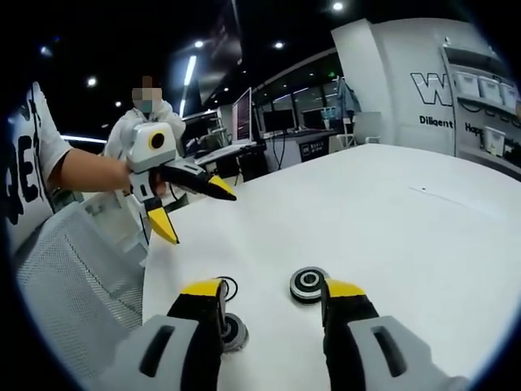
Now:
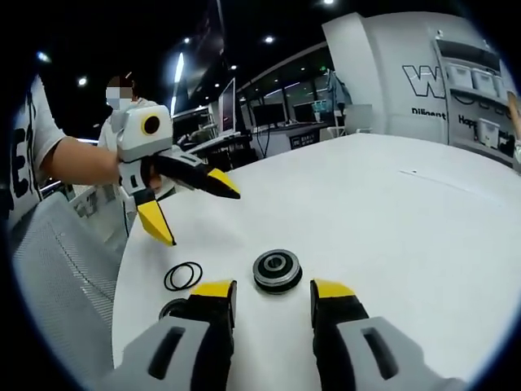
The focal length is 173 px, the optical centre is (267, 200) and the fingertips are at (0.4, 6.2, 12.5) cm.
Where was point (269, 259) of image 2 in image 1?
[303, 276]
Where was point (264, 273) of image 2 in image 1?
[300, 288]
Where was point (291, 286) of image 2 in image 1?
[318, 298]
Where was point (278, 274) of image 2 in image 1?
[312, 289]
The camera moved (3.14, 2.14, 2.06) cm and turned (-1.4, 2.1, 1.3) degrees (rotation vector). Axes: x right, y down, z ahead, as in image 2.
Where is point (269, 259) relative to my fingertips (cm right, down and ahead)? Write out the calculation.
Same point in image 1: (303, 276)
Lens distortion: too large to triangulate
Depth: about 14.9 cm
Right of the camera: about 0.1 cm
Down from the camera: about 5.3 cm
Offset = (right, down, depth) - fingertips = (0.1, 5.3, 14.9) - (0.4, 6.2, 12.5) = (-0.3, -0.9, 2.4) cm
Is that point where the fingertips would close? no
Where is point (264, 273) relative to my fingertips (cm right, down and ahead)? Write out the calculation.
Same point in image 1: (300, 288)
Lens distortion: too large to triangulate
Depth: about 13.8 cm
Right of the camera: about -0.2 cm
Down from the camera: about 6.2 cm
Offset = (right, down, depth) - fingertips = (-0.2, 6.2, 13.8) - (0.4, 6.2, 12.5) = (-0.6, 0.0, 1.3) cm
Is that point where the fingertips would close? maybe
